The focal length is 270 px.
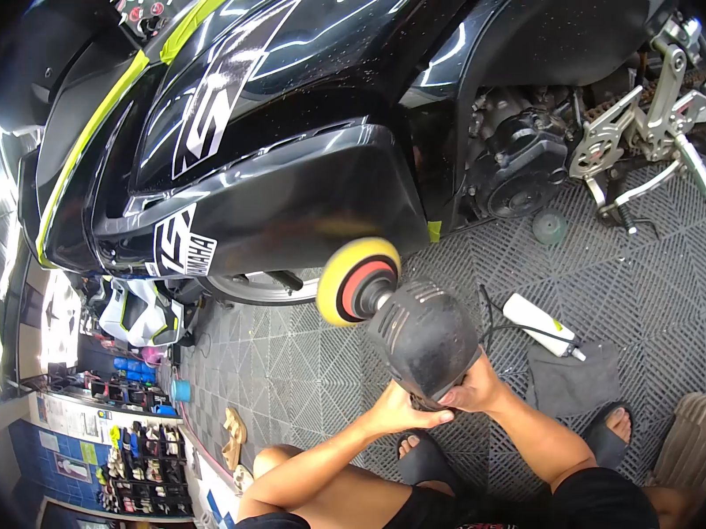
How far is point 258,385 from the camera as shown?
4.036 ft

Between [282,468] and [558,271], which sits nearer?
[282,468]

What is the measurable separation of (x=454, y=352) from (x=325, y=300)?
12.1 cm

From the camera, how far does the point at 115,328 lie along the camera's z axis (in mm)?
1704

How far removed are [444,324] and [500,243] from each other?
0.543m

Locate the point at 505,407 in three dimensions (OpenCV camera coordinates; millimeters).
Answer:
(182, 172, 256)

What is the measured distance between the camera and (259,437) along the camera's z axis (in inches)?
44.97

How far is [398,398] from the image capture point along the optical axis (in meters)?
0.314

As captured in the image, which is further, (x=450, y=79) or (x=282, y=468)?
(x=282, y=468)

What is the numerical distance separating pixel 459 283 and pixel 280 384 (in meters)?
0.883

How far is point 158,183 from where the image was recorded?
197 millimetres

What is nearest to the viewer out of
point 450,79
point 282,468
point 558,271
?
point 450,79

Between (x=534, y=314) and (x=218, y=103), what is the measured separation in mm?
607

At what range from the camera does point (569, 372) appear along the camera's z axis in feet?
1.265

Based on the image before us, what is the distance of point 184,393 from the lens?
233.6cm

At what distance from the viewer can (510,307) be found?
0.515 m

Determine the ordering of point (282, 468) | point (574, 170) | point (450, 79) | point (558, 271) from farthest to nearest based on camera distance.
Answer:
1. point (558, 271)
2. point (282, 468)
3. point (574, 170)
4. point (450, 79)

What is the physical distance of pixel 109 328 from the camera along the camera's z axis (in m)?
1.710

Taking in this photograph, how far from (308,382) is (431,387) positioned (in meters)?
0.890

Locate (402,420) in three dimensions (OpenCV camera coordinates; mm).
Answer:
(61, 195, 296)

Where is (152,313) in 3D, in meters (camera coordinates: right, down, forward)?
(-1.636, 0.395, 1.743)

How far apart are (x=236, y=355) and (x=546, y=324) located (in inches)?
63.28

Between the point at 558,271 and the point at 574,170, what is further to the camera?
the point at 558,271
